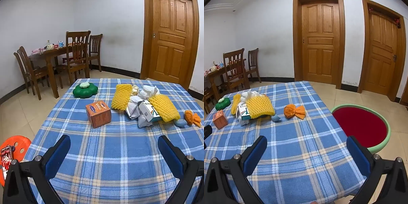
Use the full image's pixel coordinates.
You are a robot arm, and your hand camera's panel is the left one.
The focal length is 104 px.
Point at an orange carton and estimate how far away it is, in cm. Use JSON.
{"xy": [98, 113], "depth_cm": 23.3}
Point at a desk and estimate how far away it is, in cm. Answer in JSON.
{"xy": [116, 163], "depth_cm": 17.7}
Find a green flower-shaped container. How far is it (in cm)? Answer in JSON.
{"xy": [85, 91], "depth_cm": 35.3}
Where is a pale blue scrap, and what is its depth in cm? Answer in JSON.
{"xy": [180, 123], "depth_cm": 23.9}
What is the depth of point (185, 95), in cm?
39.4
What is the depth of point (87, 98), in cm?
35.6
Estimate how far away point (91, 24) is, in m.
1.883
